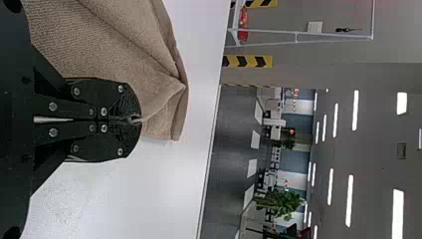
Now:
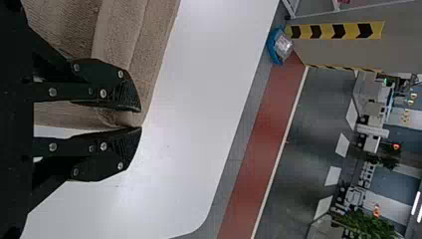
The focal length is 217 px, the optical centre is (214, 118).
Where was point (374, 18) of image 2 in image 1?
[266, 53]
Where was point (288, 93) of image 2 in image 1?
hidden
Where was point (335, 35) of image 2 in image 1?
[240, 64]
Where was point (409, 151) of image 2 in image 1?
[300, 132]
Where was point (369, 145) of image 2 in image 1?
[274, 134]
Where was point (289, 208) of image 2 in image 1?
[222, 209]
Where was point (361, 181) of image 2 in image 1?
[273, 164]
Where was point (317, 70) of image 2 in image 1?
[228, 86]
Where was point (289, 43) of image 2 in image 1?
hidden
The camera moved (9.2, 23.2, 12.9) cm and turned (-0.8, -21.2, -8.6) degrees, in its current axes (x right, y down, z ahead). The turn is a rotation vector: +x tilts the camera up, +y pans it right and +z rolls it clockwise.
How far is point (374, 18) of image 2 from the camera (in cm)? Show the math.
Same point in image 1: (266, 53)
Lens distortion: small
Corrected for the turn = (266, 53) rotated by (0.8, 21.2, 8.6) degrees = (377, 54)
Disparity in y = 54 − 18 = 36 px
Pixels from centre = 54 − 118 = -64 px
Depth = (focal length × move down − pixels from centre × move ahead) ÷ disparity = (217 × 23.2 − (-64) × 12.9) ÷ 36 = (5034.4 − (-825.6)) ÷ 36 = 5860 ÷ 36 = 162.8 cm
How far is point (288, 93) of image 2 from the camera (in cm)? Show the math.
Same point in image 1: hidden, so can't triangulate
Depth by eye ≈ 260.4 cm
